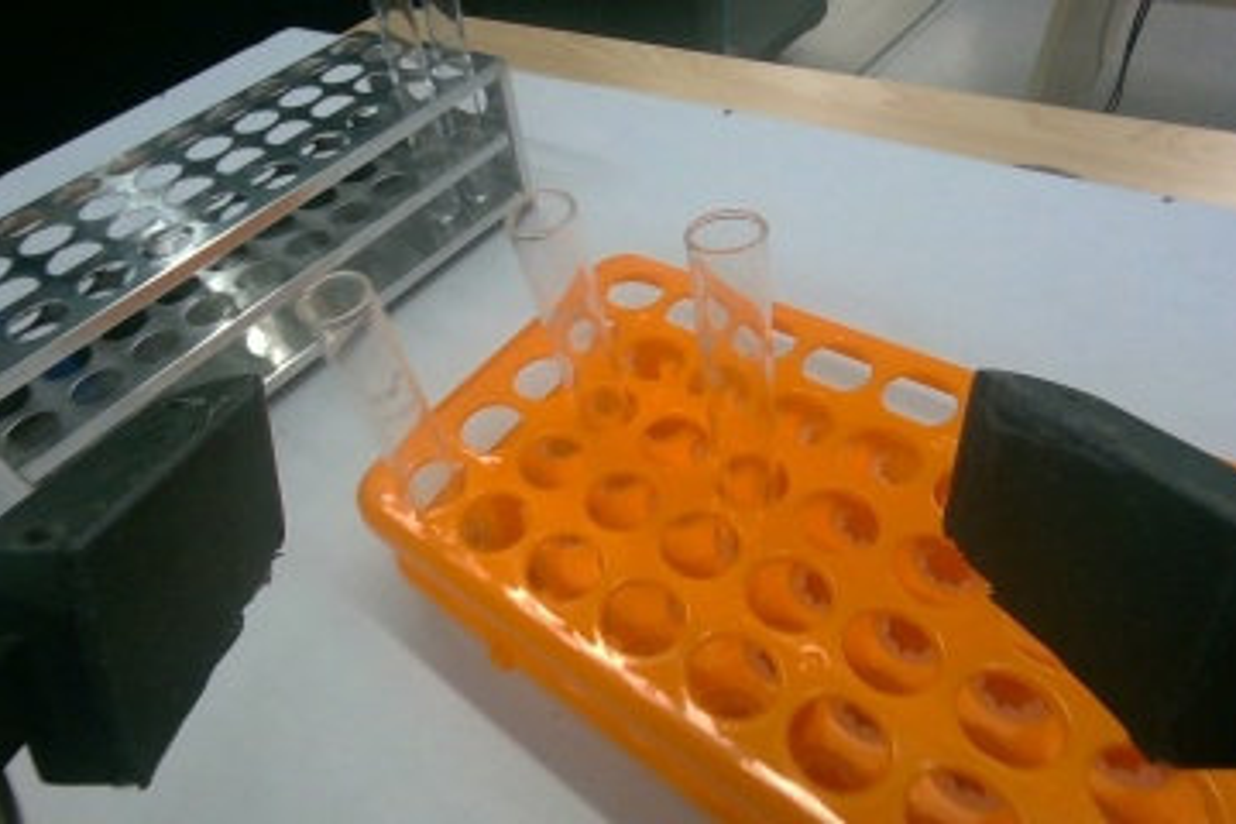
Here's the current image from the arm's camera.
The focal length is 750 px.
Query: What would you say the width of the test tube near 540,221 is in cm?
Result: Approximately 1.3 cm
